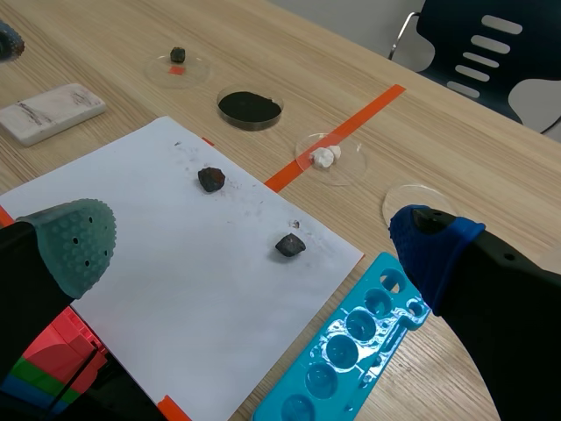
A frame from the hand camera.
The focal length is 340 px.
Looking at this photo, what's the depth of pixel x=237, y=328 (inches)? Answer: 11.2
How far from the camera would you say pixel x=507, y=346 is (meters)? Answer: 0.073
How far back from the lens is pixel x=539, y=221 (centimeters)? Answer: 40.7
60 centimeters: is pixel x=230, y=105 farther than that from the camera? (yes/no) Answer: no
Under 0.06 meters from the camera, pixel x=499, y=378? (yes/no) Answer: no
